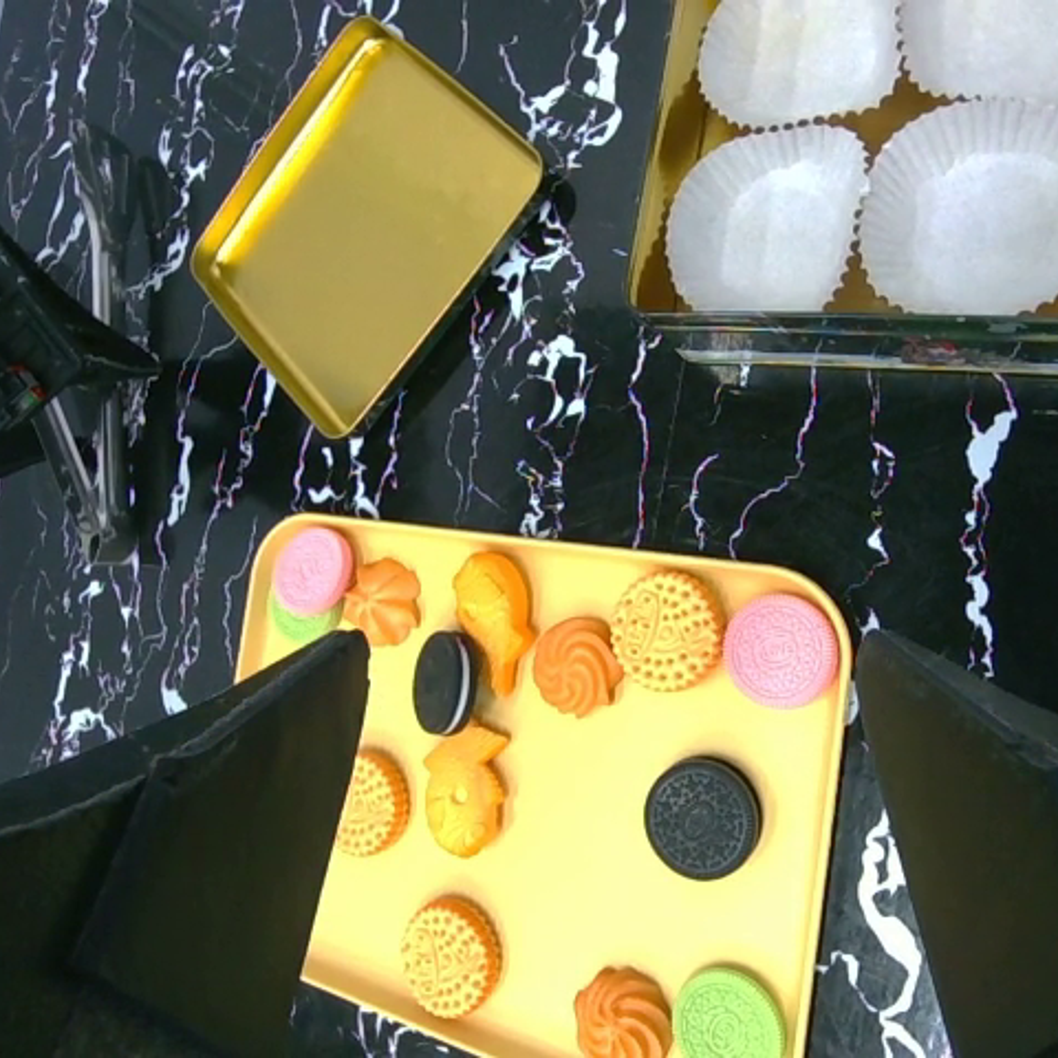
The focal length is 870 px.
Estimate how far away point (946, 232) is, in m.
0.32
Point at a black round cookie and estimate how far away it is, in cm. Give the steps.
Location: (702, 805)
Edges: (661, 777), (745, 861)
Size in the image = sqrt((745 - 661)^2 + (861 - 777)^2) = 119 px
Actual size ≈ 4.4 cm
Depth = focal length * actual size / size in the image = 870 * 4.4 / 119 = 32.2 cm
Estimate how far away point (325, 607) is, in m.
0.42
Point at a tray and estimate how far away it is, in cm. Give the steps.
Location: (362, 221)
Edges: (256, 356), (461, 89)
Size in the image = sqrt((461 - 256)^2 + (356 - 89)^2) = 337 px
Actual size ≈ 17.8 cm
Depth = focal length * actual size / size in the image = 870 * 17.8 / 337 = 46.0 cm
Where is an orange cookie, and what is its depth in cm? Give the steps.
Location: (450, 948)
Edges: (419, 910), (482, 1004)
Size in the image = sqrt((482 - 419)^2 + (1004 - 910)^2) = 113 px
Actual size ≈ 4.8 cm
Depth = focal length * actual size / size in the image = 870 * 4.8 / 113 = 37.0 cm
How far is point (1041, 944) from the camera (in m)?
0.09
